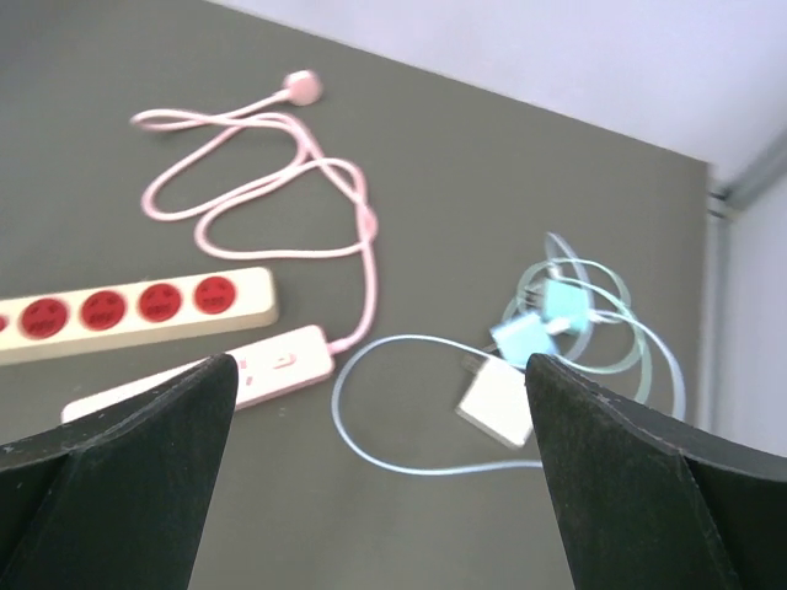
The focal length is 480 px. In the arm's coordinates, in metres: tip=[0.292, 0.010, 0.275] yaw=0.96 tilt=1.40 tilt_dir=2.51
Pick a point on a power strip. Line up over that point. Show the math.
Power strip: at (89, 320)
Going straight down, the gripper lands at: (353, 492)
Offset right in the picture ≈ -0.222 m
Offset up in the picture ≈ 0.124 m
Picture right, in the arm's axes = (cos(yaw), sin(yaw)) = (cos(0.96), sin(0.96)) = (0.574, 0.819)
Picture up, in the arm's axes = (-sin(yaw), cos(yaw)) = (-0.819, 0.574)
Move = offset right * picture right + offset up * picture up = -0.222 * (0.574, 0.819) + 0.124 * (-0.819, 0.574) = (-0.229, -0.111) m
New position = tip + move = (0.292, 0.010) + (-0.229, -0.111) = (0.063, -0.101) m
Distance to move = sqrt((-0.229)^2 + (-0.111)^2) = 0.254 m
Lined up before the move (within 0.02 m)? 0.254 >= 0.02, so no
